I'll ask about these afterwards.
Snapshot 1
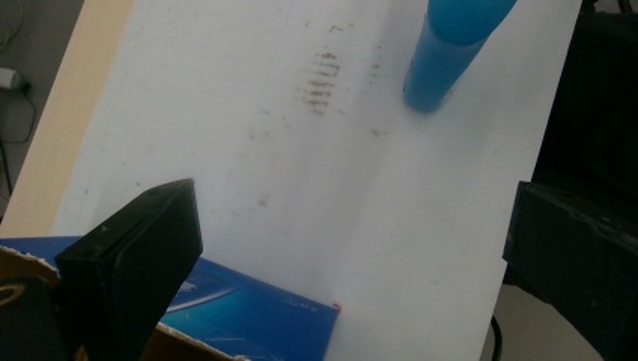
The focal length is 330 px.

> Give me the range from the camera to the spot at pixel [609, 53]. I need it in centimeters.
approx. 41.6 centimetres
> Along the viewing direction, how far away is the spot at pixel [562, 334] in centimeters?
approx. 89.6 centimetres
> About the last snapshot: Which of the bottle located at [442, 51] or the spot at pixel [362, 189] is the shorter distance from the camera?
the bottle located at [442, 51]
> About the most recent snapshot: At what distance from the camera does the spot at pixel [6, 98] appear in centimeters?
approx. 122.1 centimetres
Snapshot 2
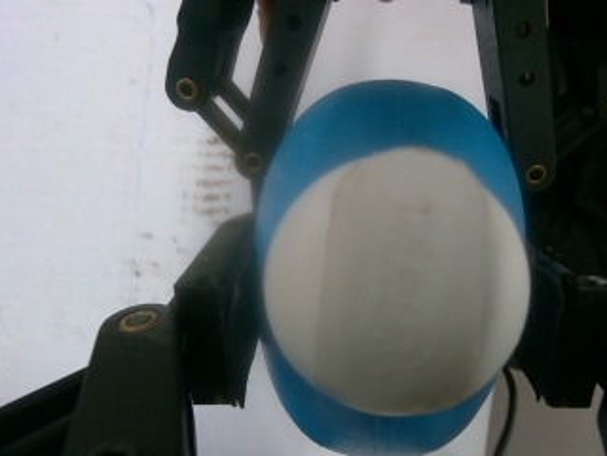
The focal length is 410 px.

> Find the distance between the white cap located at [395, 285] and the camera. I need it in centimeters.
approx. 6.1 centimetres
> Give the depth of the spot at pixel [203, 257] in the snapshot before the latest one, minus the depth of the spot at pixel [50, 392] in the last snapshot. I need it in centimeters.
29.6 centimetres
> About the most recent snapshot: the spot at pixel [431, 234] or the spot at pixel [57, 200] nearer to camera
the spot at pixel [431, 234]
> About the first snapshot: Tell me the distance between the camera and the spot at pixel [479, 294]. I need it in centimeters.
approx. 32.1 centimetres
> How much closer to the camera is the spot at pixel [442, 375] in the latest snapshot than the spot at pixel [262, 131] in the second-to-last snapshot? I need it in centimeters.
30.5 centimetres
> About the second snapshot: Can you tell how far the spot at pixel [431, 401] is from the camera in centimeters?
approx. 6.5 centimetres
